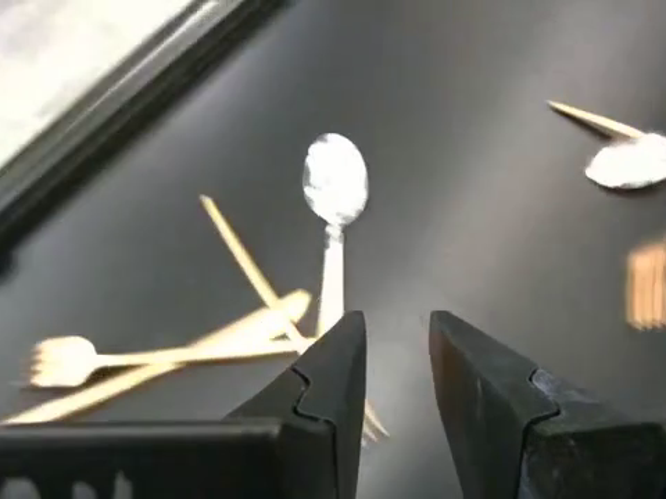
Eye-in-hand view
**Estimate the distance that separates the spot at pixel (508, 27) and the spot at pixel (222, 248). Answer in m. Digits only.**
0.280

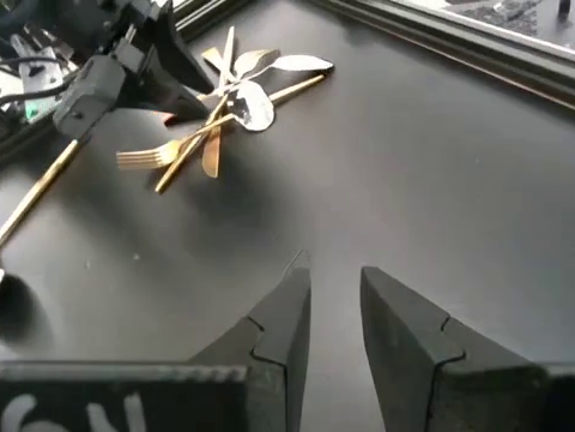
**Estimate the distance that separates the spot at pixel (451, 343) and the spot at pixel (161, 83). Answer in m. Digits only.**
0.298

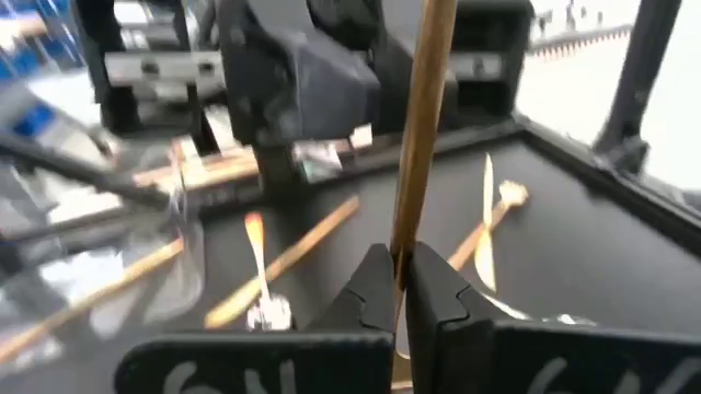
**Estimate the distance that separates the spot at pixel (44, 297) and the spot at pixel (408, 286). Answer in m. Digits only.**
0.461

